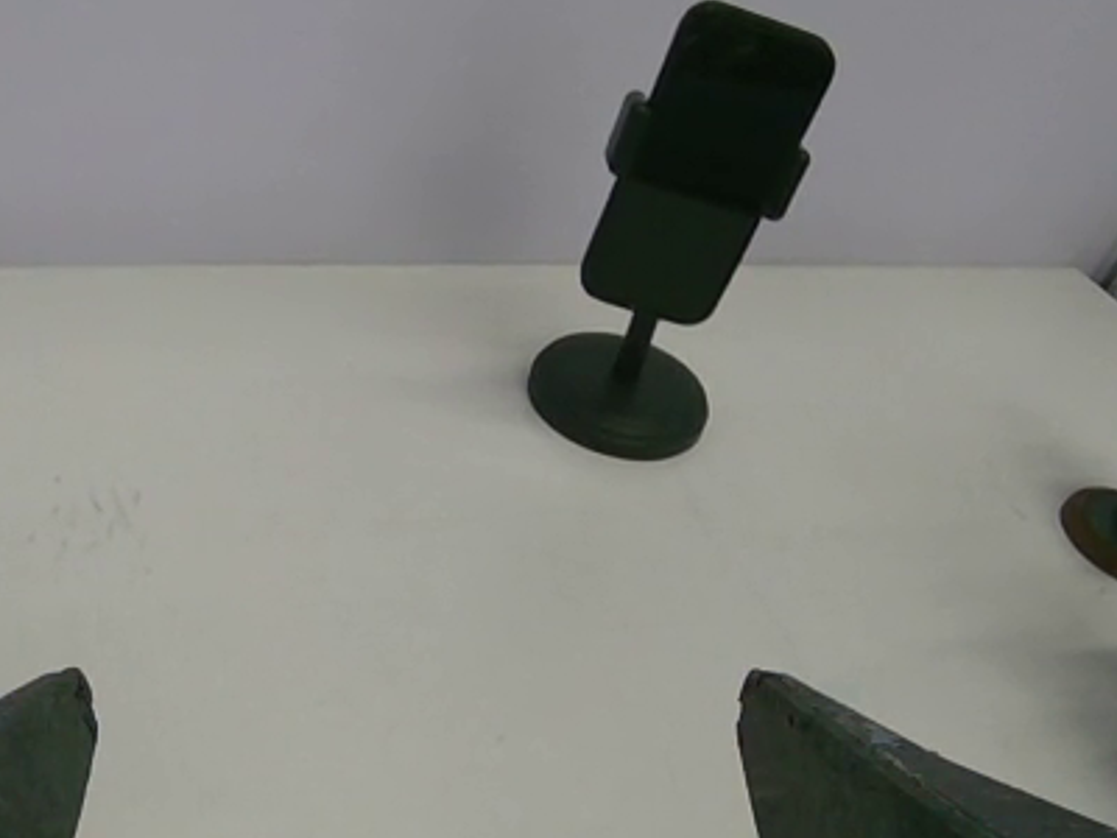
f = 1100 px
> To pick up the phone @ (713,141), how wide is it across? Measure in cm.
8.8
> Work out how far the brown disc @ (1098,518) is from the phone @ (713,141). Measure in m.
0.358
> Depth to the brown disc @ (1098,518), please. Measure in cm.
66.5
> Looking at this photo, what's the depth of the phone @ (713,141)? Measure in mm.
515
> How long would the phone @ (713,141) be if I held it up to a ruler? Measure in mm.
151
